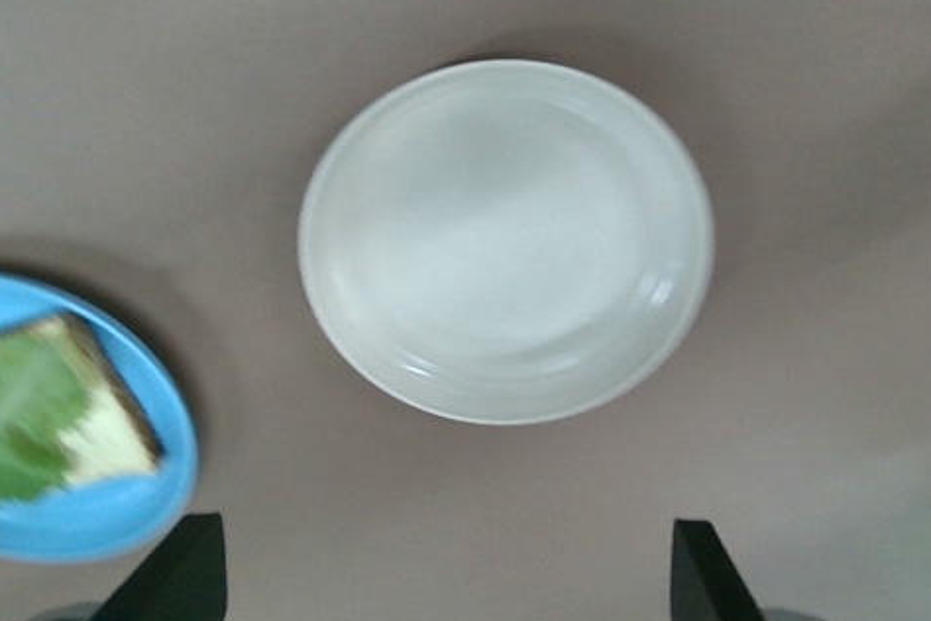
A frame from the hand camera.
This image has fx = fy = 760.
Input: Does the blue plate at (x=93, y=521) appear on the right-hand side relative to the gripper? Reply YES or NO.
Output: NO
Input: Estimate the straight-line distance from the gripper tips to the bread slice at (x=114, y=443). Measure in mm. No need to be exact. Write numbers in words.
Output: Three hundred thirty-eight millimetres
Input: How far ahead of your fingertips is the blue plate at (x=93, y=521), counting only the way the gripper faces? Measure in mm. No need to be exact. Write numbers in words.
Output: Two hundred eighty-four millimetres
